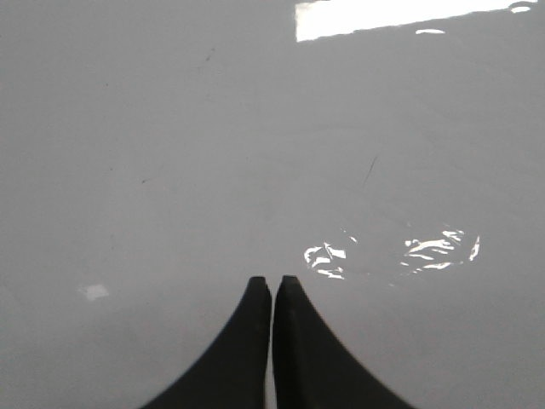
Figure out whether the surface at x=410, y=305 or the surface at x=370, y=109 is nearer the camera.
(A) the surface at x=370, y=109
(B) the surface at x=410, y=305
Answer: (B) the surface at x=410, y=305
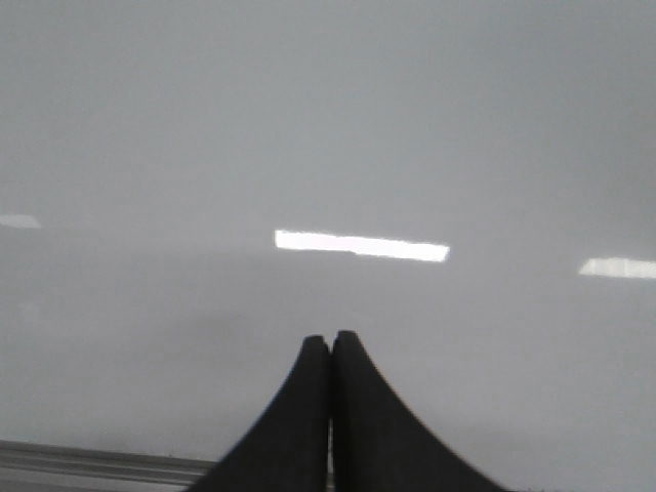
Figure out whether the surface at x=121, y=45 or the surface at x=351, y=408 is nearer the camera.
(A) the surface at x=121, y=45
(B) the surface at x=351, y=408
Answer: (B) the surface at x=351, y=408
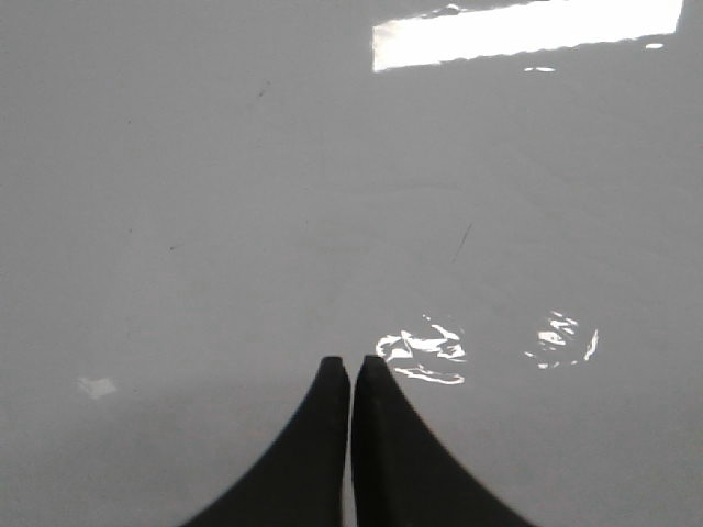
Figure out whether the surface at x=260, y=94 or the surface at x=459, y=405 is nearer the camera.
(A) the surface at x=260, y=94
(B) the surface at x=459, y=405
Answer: (B) the surface at x=459, y=405
